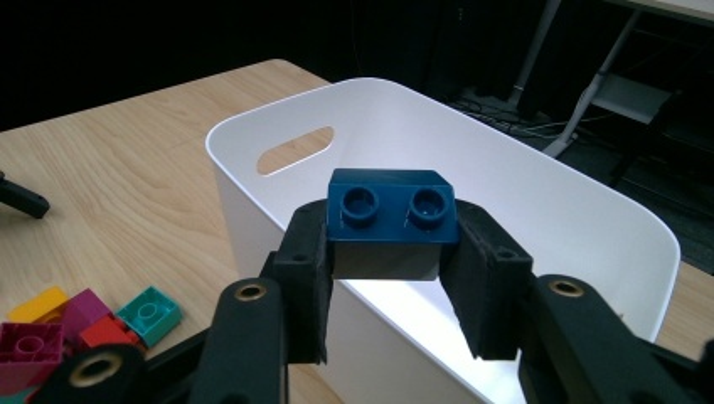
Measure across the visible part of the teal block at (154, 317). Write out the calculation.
Actual size ≈ 3.6 cm
Endpoints: (135, 298), (167, 330)
Size in pixels = √((167 - 135)² + (330 - 298)²) = 45 px
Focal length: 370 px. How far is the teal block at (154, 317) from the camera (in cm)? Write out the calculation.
Depth = focal length × actual size / size in pixels = 370 × 3.6 / 45 = 29.6 cm
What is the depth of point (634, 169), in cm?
187.2
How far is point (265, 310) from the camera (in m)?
0.063
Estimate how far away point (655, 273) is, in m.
0.207
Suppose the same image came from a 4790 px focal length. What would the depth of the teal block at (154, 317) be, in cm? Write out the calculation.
Depth = focal length × actual size / size in pixels = 4790 × 3.6 / 45 = 383.2 cm
